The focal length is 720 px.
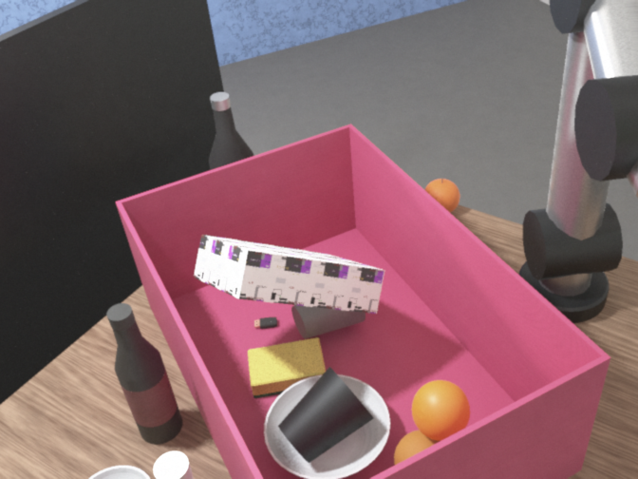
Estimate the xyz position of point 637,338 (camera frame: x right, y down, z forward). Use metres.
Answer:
(0.487, 0.152, 1.084)

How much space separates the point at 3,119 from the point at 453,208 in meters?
0.779

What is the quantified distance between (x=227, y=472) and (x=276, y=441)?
3.03 inches

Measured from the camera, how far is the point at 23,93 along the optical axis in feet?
3.914

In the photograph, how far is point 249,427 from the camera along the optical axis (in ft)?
3.350

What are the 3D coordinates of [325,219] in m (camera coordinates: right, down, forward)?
(0.011, -0.037, 1.295)

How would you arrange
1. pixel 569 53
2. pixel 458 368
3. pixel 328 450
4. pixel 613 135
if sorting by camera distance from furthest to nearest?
pixel 458 368 → pixel 328 450 → pixel 569 53 → pixel 613 135

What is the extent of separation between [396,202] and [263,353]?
31.1 centimetres

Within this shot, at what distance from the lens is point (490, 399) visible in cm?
101.9

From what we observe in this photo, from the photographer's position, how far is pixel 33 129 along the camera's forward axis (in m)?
1.230

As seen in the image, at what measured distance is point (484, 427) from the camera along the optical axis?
0.736 metres

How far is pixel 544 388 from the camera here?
29.97 inches

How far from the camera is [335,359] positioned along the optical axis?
43.38 inches

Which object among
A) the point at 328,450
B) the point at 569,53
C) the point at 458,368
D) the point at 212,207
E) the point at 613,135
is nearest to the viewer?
the point at 613,135

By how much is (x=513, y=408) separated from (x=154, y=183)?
97.9 cm

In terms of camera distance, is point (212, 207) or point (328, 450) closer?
point (328, 450)

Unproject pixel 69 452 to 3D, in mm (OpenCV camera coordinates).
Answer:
(-345, 295, 1020)

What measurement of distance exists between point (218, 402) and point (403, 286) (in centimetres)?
50.3

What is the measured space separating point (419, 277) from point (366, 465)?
0.349 meters

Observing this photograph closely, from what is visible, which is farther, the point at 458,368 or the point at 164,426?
the point at 458,368

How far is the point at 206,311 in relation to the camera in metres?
1.208

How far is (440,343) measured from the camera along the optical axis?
110.8cm
